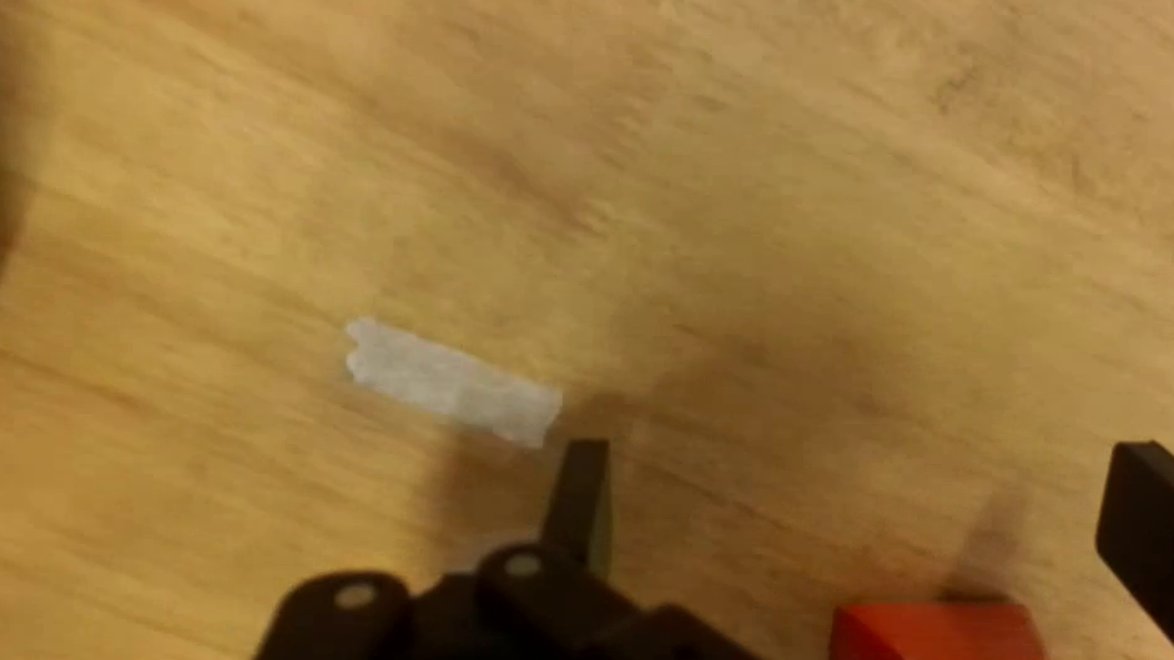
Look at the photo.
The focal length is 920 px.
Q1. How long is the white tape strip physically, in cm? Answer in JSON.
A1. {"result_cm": 3.9}

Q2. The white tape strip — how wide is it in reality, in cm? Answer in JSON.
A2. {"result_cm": 1.3}

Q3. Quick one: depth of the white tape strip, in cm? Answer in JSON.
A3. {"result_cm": 17.2}

